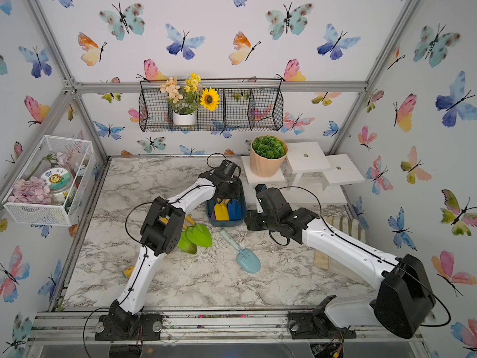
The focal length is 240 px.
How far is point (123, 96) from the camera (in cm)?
100.1
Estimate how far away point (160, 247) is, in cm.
60.5
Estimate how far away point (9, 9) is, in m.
0.68
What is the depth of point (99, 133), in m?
1.16
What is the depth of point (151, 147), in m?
1.24
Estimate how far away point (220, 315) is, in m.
0.78
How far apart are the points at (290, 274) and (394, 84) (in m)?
0.84
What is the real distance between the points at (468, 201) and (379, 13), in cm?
63.1
